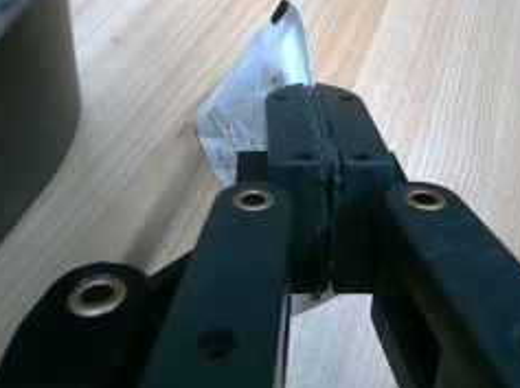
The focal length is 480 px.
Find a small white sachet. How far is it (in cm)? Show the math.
Location: (251, 99)
Endpoints: (208, 159), (303, 30)
Size in the image = sqrt((303 - 208)^2 + (159 - 30)^2) = 160 px
True size ≈ 4.5 cm
Distance = focal length * true size / size in the image = 480 * 4.5 / 160 = 13.5 cm
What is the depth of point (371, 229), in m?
0.09
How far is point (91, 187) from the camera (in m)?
0.13
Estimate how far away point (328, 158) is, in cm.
8.7
